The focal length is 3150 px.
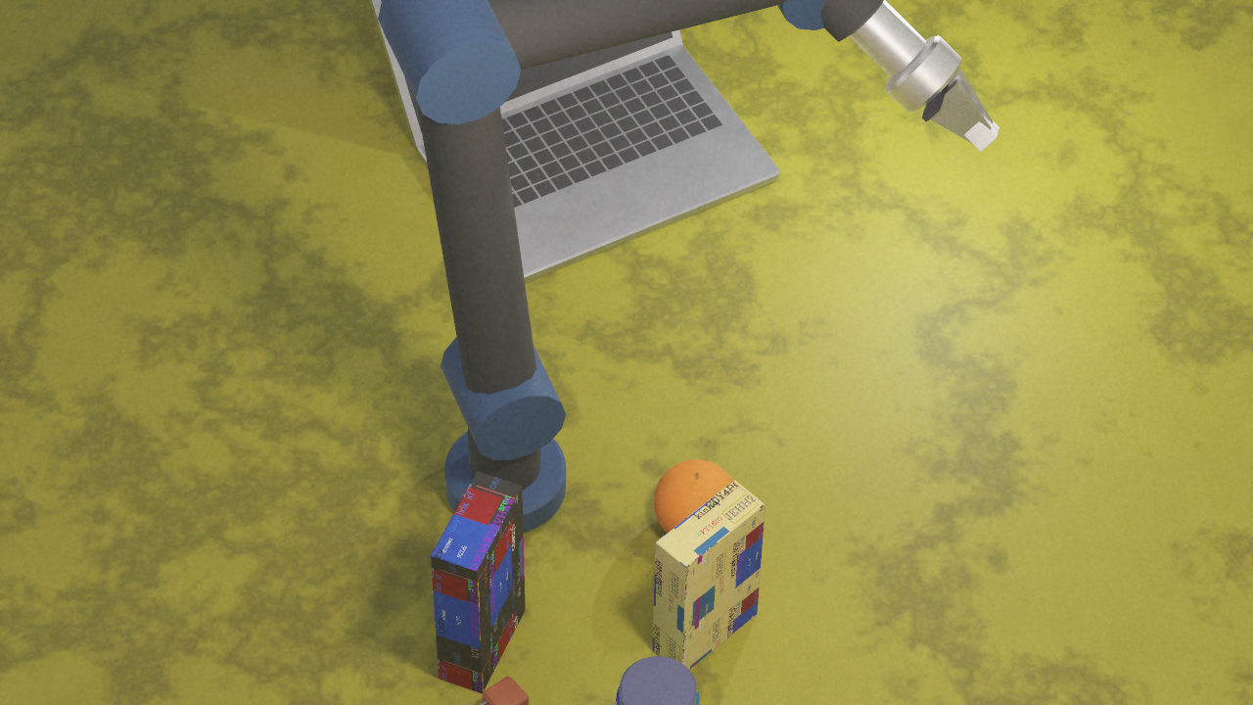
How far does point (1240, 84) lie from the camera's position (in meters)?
3.236

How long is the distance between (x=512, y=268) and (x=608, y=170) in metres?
0.529

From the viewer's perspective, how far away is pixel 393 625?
2.802m

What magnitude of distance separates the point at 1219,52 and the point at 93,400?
1.210 meters

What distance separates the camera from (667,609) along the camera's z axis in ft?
8.911

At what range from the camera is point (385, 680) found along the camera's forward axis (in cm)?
276.5

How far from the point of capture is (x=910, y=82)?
273.8cm

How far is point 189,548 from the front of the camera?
285.3 cm

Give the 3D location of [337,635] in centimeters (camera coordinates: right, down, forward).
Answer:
(-25.7, 25.1, 279.4)

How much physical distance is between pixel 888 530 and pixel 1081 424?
0.737ft

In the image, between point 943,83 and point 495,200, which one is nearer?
point 495,200

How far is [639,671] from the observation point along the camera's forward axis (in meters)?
2.644

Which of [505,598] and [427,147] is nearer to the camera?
[427,147]

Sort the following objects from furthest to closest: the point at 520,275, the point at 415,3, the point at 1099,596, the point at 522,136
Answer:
1. the point at 522,136
2. the point at 1099,596
3. the point at 520,275
4. the point at 415,3

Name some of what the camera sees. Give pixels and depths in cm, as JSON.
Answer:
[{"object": "box", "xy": [708, 576], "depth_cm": 268.6}]

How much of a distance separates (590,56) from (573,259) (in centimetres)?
25.5

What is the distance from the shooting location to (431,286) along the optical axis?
10.015ft

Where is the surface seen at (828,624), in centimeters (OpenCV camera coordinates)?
(18.0, 24.2, 280.7)
